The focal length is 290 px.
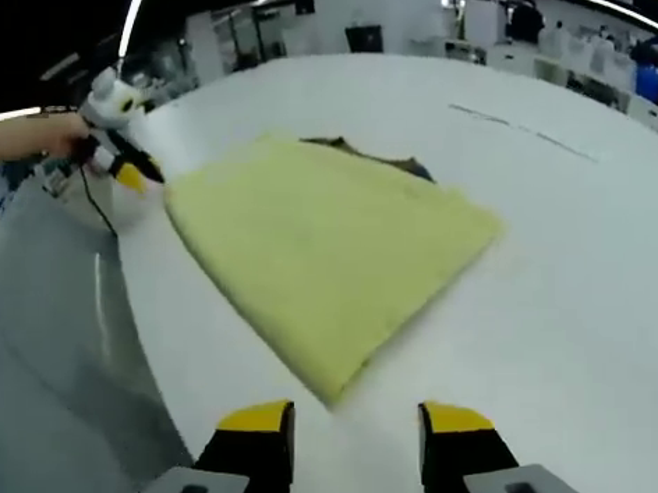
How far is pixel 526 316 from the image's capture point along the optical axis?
161 millimetres

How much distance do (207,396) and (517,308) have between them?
21.7 cm

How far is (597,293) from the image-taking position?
0.16m

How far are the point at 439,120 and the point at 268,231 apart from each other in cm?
34.0

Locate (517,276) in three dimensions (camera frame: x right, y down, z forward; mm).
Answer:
(139, 20, 186)

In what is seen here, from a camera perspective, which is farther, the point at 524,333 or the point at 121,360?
the point at 121,360

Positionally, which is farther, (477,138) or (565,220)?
(477,138)

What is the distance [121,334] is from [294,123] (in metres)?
0.44

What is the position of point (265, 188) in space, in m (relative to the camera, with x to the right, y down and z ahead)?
(-0.072, -0.066, 0.328)

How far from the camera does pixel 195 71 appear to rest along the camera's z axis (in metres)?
5.45

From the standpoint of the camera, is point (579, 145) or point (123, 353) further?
point (579, 145)

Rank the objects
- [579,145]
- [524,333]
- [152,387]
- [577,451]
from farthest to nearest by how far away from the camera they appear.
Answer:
[579,145]
[152,387]
[524,333]
[577,451]

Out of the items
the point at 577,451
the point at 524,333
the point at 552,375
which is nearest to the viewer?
the point at 577,451

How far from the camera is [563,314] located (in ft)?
0.51

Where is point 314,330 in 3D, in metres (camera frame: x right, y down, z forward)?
(-0.009, 0.050, 0.171)

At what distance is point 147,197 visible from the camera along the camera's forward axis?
0.42m

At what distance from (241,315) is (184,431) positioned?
0.314 feet

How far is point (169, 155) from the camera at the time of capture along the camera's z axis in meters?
0.57

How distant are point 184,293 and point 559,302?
302 mm

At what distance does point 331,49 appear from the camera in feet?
9.41

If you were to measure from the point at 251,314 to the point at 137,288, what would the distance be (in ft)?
0.50

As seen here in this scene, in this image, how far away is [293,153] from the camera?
378mm

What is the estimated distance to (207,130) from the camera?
0.63 m
